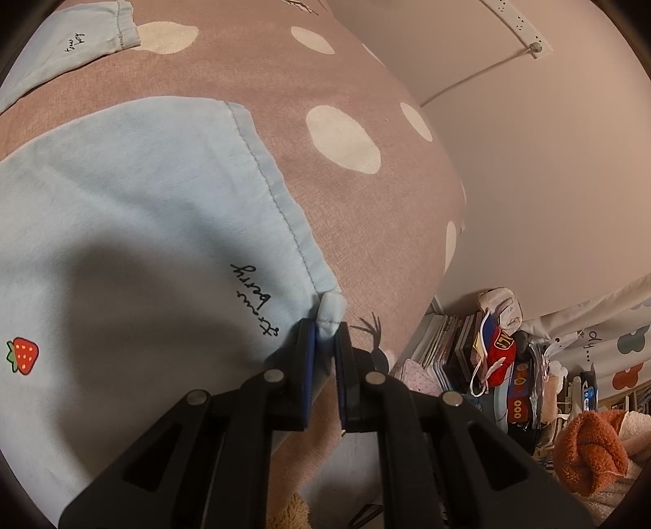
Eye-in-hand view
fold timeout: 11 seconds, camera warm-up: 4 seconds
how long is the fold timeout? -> the fold timeout is 11 seconds.
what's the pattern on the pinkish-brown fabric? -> pale oval spots
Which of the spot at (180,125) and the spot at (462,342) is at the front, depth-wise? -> the spot at (180,125)
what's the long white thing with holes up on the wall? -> it's a power outlet strip with a cord plugged into it.
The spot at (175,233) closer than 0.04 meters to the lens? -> no
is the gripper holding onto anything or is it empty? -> it's pinching the edge of the light blue cloth.
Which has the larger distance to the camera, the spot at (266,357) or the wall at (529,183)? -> the wall at (529,183)
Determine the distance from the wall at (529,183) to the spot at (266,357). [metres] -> 0.86 meters
